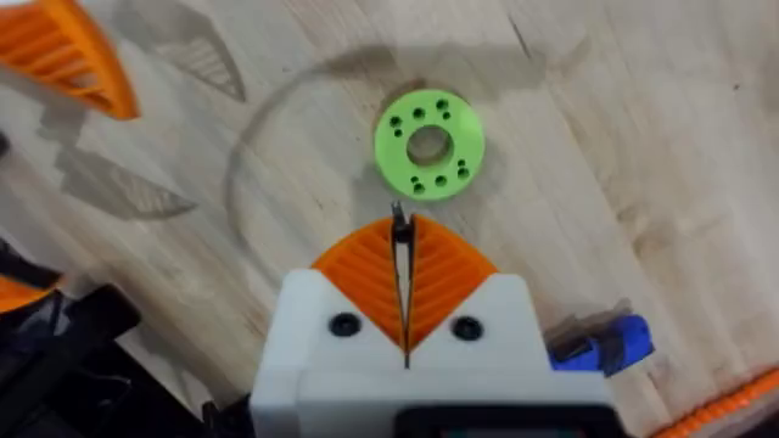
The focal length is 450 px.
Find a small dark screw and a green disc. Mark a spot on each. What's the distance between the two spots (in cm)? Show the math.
Small dark screw: at (345, 323), depth: about 14.6 cm
Green disc: at (429, 108), depth: about 34.3 cm
Offset in the image plane: about 12.4 cm
Depth offset = 34.3 - 14.6 = 19.7 cm
Distance = sqrt(offset in the image plane^2 + depth offset^2) = sqrt(12.4^2 + 19.7^2) = 23.3 cm
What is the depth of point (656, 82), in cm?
36.7
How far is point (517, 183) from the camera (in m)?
0.388
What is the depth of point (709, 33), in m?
0.356
